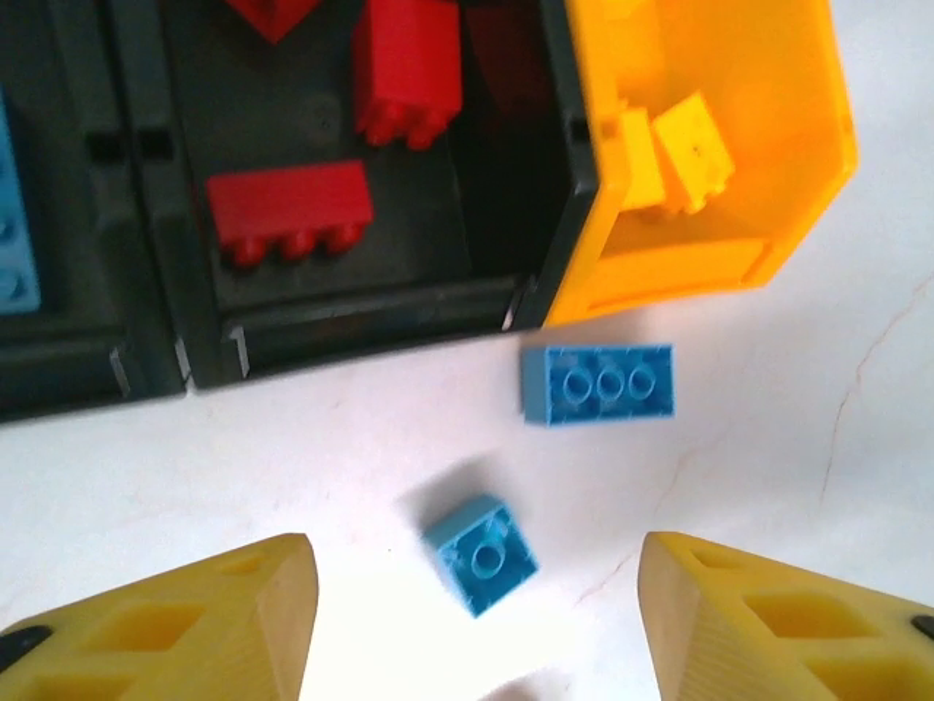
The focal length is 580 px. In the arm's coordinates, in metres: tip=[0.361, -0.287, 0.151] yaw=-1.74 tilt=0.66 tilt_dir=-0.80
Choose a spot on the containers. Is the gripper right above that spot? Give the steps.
Containers: pixel (88, 367)
Going straight down, the gripper lands at: (329, 468)
Error right in the image ≈ -0.071 m
Error up in the image ≈ 0.036 m
Image right, in the arm's axes = (cos(yaw), sin(yaw)) = (cos(-1.74), sin(-1.74)) = (-0.168, -0.986)
Image up, in the arm's axes = (-sin(yaw), cos(yaw)) = (0.986, -0.168)
Move = error right × image right + error up × image up = -0.071 × (-0.168, -0.986) + 0.036 × (0.986, -0.168) = (0.047, 0.064) m
New position = tip + move = (0.361, -0.287) + (0.047, 0.064) = (0.408, -0.223) m
Distance to move = √(0.047² + 0.064²) = 0.079 m
Lined up (within 0.02 m)? 0.079 ≥ 0.02, so no
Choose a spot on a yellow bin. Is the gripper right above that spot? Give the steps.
Yellow bin: pixel (701, 269)
Going straight down, the gripper lands at: (329, 468)
Error right in the image ≈ 0.143 m
Error up in the image ≈ 0.076 m
Image right, in the arm's axes = (cos(yaw), sin(yaw)) = (cos(-1.74), sin(-1.74)) = (-0.168, -0.986)
Image up, in the arm's axes = (-sin(yaw), cos(yaw)) = (0.986, -0.168)
Move = error right × image right + error up × image up = 0.143 × (-0.168, -0.986) + 0.076 × (0.986, -0.168) = (0.051, -0.154) m
New position = tip + move = (0.361, -0.287) + (0.051, -0.154) = (0.412, -0.441) m
Distance to move = √(0.051² + (-0.154)²) = 0.162 m
Lined up (within 0.02 m)? 0.162 ≥ 0.02, so no
